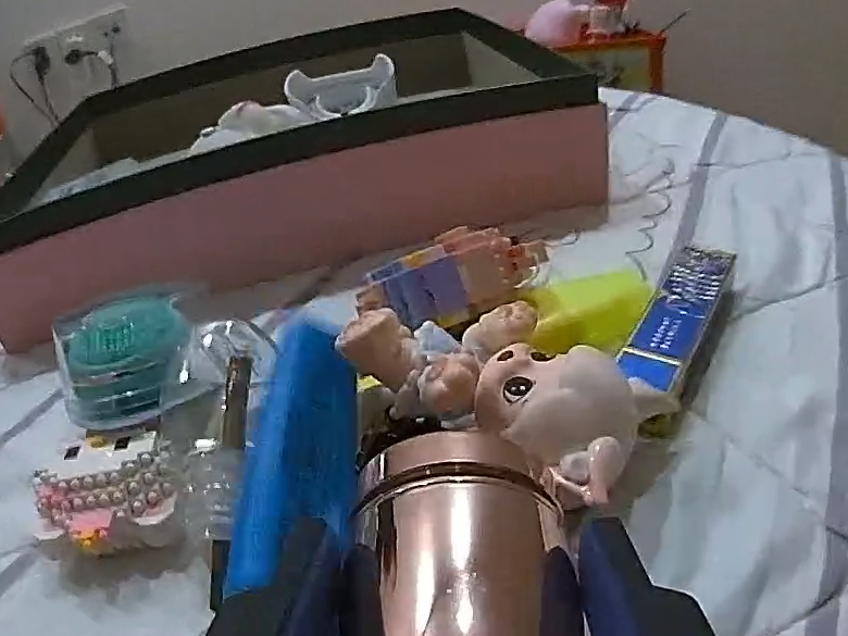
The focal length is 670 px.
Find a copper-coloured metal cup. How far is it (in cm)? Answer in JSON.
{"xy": [465, 610], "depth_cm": 9.8}
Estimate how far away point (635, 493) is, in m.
0.158
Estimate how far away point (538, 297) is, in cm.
20.6
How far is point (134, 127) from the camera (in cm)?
40.9
